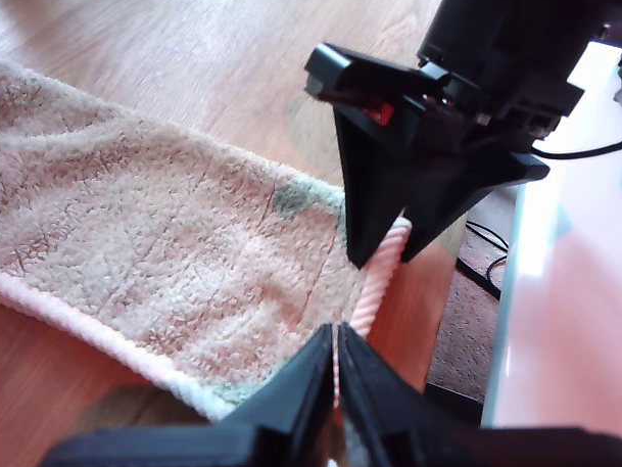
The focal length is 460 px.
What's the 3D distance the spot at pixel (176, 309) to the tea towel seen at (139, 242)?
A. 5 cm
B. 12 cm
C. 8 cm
A
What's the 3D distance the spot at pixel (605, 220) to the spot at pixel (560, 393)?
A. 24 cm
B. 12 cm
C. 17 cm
B
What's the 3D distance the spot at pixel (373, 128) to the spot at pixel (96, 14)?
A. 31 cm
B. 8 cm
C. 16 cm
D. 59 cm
A
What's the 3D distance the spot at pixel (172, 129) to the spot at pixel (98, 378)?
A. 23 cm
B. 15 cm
B
